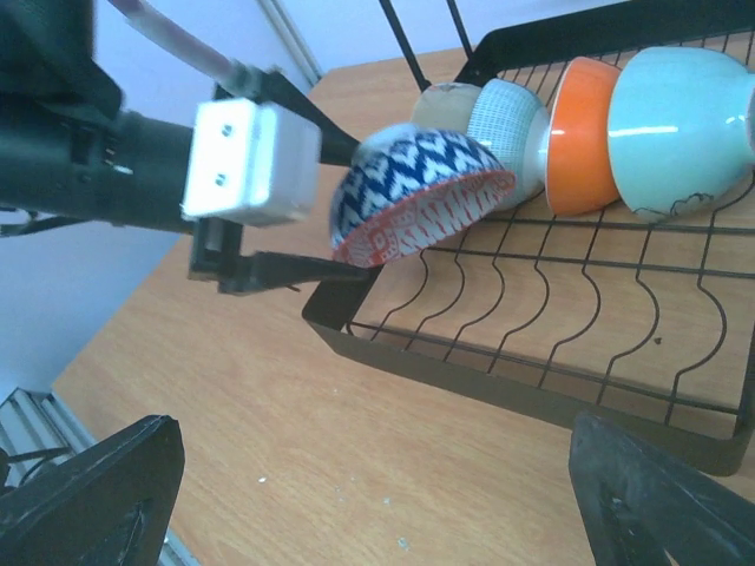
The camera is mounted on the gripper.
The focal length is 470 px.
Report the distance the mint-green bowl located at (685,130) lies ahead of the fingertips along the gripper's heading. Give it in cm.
20.6 centimetres
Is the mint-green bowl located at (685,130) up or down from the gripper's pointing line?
Up
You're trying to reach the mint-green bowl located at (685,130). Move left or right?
Right
